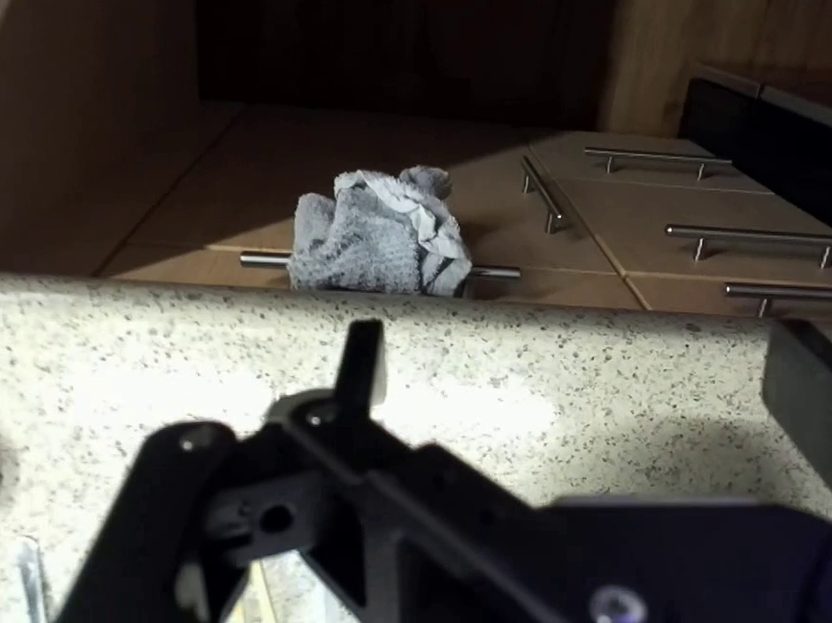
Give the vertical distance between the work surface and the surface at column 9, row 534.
0.0 centimeters

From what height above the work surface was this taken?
38.9 centimeters

